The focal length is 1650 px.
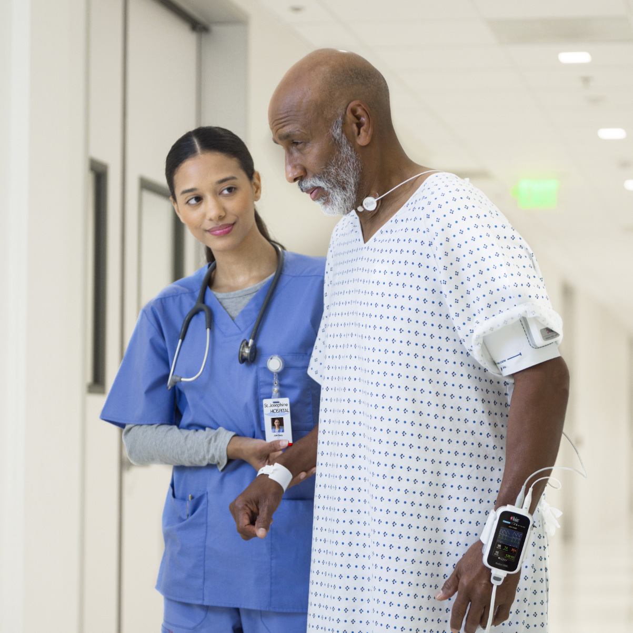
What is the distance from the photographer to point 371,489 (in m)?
2.46

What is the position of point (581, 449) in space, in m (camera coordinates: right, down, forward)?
(4.10, 2.06, 25.50)

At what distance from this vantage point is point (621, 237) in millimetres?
16812

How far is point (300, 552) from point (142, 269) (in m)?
3.45

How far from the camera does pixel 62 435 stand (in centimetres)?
484

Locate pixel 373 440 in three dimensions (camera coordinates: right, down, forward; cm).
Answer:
(8, 18, 244)

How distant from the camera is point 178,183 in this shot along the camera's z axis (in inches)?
131

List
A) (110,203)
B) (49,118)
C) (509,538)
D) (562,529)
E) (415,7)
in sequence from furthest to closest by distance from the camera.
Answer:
1. (562,529)
2. (415,7)
3. (110,203)
4. (49,118)
5. (509,538)

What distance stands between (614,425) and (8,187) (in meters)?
27.4

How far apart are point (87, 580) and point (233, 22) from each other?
109 inches

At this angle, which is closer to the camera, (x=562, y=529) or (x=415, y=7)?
(x=415, y=7)

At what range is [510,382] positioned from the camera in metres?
2.38

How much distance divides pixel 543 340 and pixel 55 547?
2879 millimetres

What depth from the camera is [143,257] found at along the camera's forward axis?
6.45 meters

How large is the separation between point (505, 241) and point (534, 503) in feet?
1.20

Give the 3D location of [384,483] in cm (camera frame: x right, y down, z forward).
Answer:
(10, 24, 239)

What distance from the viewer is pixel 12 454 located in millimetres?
4512

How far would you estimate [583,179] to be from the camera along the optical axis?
12.9 metres

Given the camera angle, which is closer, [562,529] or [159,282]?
[159,282]

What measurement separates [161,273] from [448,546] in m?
4.46

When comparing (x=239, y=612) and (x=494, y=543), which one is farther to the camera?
(x=239, y=612)

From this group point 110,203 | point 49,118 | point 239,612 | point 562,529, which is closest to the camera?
point 239,612

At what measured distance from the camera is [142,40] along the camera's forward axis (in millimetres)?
6441
